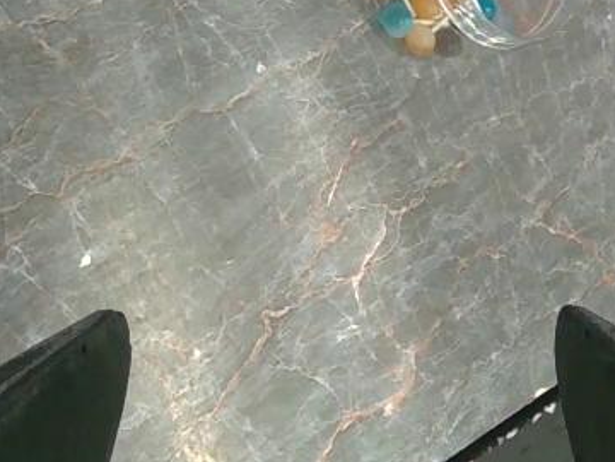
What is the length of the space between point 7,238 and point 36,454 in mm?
170

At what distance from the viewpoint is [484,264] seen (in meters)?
0.384

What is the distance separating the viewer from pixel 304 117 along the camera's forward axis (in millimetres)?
322

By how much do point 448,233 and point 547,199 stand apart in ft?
0.254

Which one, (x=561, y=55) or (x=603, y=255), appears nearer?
(x=561, y=55)

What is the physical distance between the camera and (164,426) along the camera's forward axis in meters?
0.293

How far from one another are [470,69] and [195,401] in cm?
21.1

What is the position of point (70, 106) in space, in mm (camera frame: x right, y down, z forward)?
(-85, -45, 270)

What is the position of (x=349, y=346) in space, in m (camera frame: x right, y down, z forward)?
(0.020, 0.053, 0.339)

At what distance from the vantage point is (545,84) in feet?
1.325

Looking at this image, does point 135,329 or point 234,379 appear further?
point 234,379

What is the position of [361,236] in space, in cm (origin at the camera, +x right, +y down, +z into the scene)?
(2.5, 0.3, 34.0)

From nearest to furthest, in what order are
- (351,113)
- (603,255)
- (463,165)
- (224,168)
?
1. (224,168)
2. (351,113)
3. (463,165)
4. (603,255)

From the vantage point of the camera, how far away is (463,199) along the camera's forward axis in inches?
14.72

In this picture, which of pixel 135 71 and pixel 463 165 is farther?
pixel 463 165

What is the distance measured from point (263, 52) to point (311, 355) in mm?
132

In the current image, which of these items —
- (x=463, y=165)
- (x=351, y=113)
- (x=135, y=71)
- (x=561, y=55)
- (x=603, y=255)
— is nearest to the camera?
(x=135, y=71)

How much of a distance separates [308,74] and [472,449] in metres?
0.213

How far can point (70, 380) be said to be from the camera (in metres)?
0.119

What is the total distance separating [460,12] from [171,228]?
175 mm

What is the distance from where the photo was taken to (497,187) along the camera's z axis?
0.387 metres

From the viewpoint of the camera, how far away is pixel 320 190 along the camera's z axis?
32.8cm

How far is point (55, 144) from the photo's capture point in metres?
0.268
